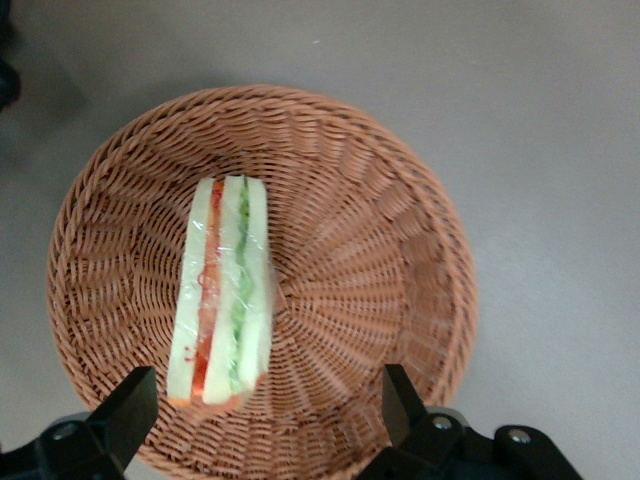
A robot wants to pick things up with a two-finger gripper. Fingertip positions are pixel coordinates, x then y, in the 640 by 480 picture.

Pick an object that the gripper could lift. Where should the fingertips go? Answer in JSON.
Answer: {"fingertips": [[150, 339], [299, 343]]}

